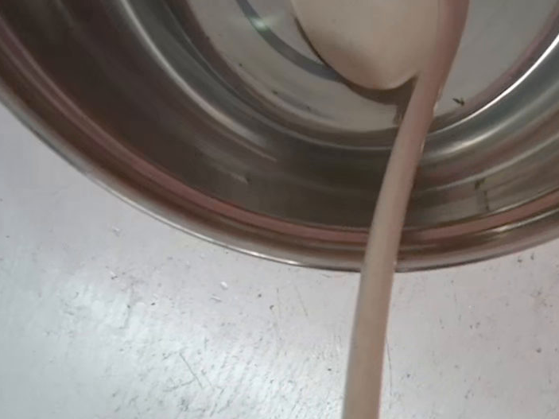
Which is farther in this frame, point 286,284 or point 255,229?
point 286,284

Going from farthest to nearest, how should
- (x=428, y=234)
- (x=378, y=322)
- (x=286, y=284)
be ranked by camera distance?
(x=286, y=284)
(x=428, y=234)
(x=378, y=322)

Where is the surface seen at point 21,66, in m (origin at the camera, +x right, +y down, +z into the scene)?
(-0.067, -0.033, 0.164)

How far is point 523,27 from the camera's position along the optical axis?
23.6 centimetres

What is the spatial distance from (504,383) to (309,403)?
0.103 meters

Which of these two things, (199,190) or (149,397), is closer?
(199,190)

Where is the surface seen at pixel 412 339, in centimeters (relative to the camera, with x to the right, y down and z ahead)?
(6.8, 6.2, 26.0)

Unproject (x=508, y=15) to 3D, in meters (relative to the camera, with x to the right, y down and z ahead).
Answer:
(0.102, -0.078, 0.238)

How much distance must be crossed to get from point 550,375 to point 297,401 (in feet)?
0.435

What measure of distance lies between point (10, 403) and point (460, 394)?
23.9 centimetres

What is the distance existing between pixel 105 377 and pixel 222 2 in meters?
0.182

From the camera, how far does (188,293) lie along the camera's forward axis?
278mm

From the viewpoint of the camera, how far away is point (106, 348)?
0.945 feet

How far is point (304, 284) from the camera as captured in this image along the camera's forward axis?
268 mm

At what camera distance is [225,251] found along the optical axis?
0.273 metres

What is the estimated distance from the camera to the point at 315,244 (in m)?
0.145

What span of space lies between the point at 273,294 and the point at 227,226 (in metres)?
0.128

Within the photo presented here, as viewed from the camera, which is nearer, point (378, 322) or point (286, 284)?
point (378, 322)

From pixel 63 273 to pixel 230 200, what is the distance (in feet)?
0.535

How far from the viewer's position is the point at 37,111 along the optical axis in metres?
0.154

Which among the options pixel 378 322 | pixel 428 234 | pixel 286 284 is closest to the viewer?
pixel 378 322

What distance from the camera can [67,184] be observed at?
0.933ft

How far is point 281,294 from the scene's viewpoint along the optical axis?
10.63 inches
